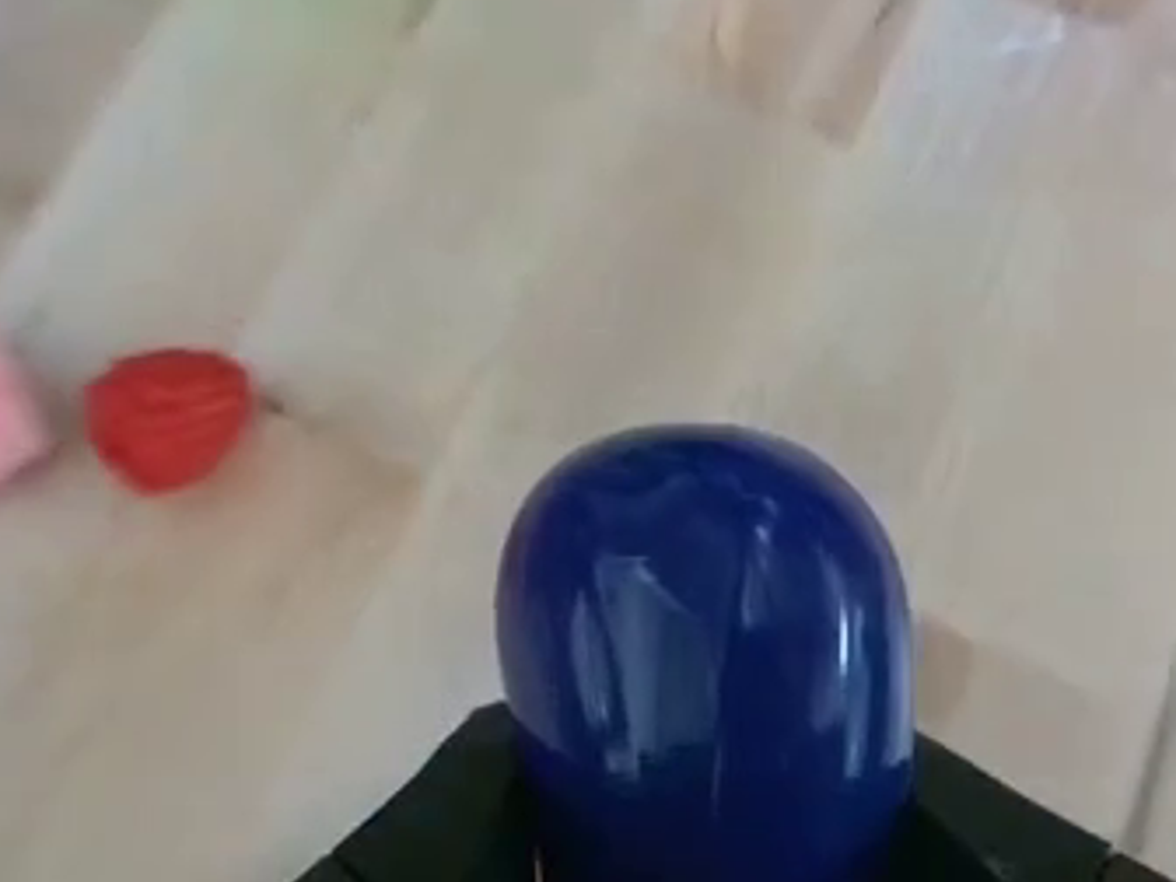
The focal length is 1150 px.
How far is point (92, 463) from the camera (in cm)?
19.9
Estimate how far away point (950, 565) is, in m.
0.198
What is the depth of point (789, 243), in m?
0.213
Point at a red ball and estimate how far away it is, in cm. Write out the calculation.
Position in the image: (169, 397)
Endpoints: (89, 421), (243, 421)
Apparent size = 243 - 89 = 154 px
Physical size: about 2.4 cm
Depth = focal length * physical size / apparent size = 1150 * 2.4 / 154 = 17.9 cm
